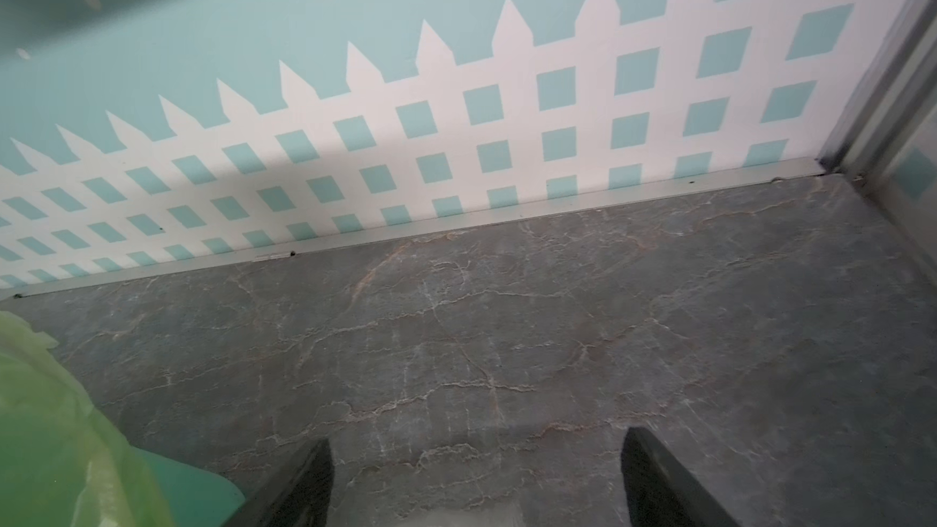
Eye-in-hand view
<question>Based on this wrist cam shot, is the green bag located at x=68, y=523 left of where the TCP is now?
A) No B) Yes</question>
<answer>B) Yes</answer>
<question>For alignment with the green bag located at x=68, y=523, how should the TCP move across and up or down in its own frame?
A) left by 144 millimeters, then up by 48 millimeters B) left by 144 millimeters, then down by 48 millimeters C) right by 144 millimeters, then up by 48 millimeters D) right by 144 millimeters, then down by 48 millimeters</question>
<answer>B) left by 144 millimeters, then down by 48 millimeters</answer>
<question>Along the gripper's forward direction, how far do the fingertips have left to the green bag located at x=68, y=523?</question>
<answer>12 millimeters.</answer>
